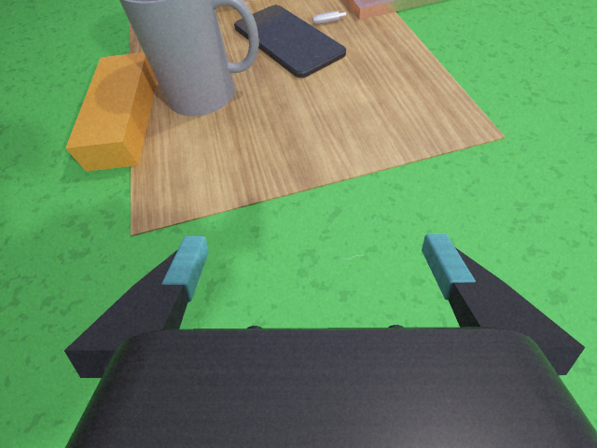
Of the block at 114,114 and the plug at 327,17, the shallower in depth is the block.
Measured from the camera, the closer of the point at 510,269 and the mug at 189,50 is the point at 510,269.
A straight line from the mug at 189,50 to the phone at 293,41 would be 157 mm long.
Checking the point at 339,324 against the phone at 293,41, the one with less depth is the point at 339,324.
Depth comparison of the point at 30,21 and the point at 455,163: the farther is the point at 30,21.
